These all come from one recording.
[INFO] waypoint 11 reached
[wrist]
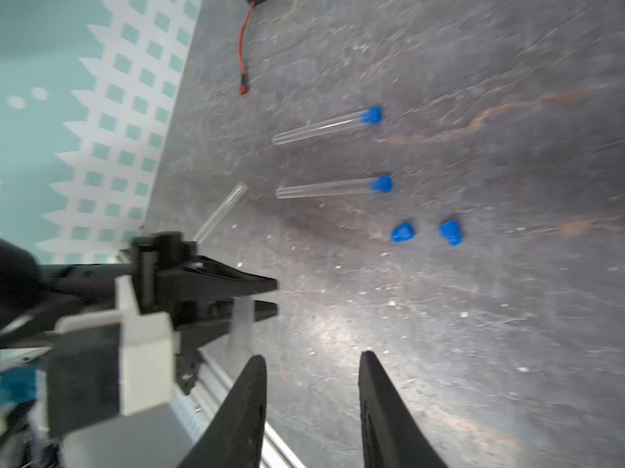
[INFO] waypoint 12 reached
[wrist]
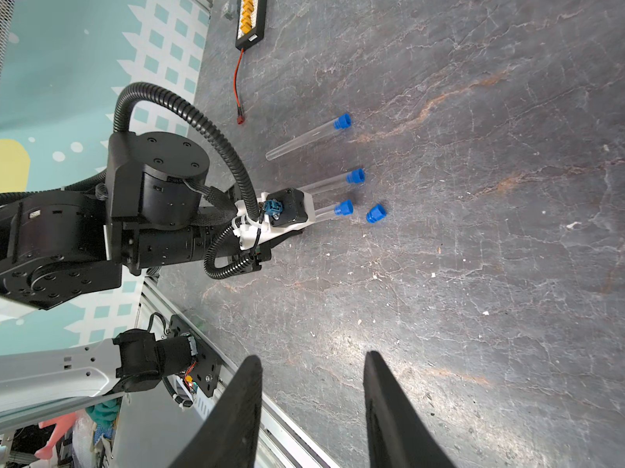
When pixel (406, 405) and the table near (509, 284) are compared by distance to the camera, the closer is pixel (406, 405).
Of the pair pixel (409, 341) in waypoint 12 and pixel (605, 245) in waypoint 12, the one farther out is pixel (409, 341) in waypoint 12.
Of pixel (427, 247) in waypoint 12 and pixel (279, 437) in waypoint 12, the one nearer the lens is pixel (427, 247) in waypoint 12.
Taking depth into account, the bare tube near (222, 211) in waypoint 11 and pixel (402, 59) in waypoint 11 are 0.332 meters apart.
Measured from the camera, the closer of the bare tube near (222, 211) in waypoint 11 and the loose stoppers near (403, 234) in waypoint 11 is the loose stoppers.
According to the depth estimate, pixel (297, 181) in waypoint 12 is 0.407 meters from the camera.
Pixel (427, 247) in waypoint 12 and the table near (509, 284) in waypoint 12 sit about 0.075 meters from each other.
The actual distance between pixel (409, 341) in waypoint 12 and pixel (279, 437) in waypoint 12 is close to 0.244 meters.
